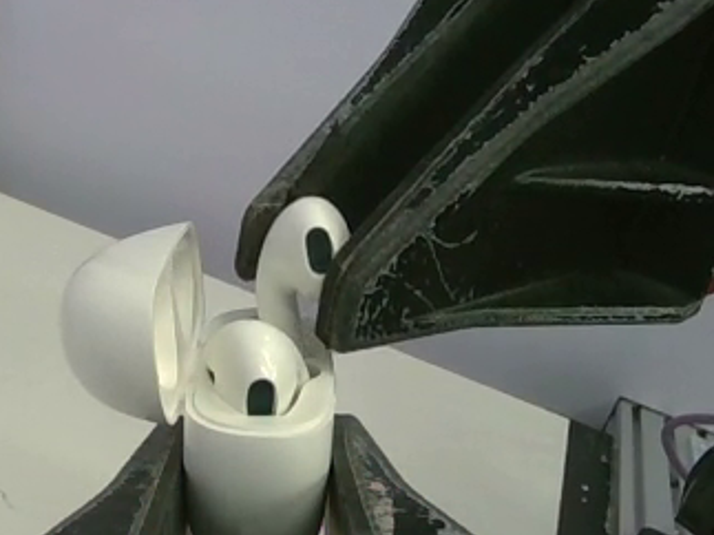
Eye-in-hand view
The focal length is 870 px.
Q1. Where along the depth axis is the point at (471, 18), counting from the camera?
Options: 14.4cm | 7.2cm | 29.0cm
A1. 14.4cm

Q2. how much further is the point at (708, 100) than the point at (527, 65) from the cam
Options: 4.2cm | 7.8cm | 2.3cm
A2. 2.3cm

Q3. Estimate the distance from the camera to the point at (399, 266).
Options: 20.7cm | 12.3cm
A3. 12.3cm

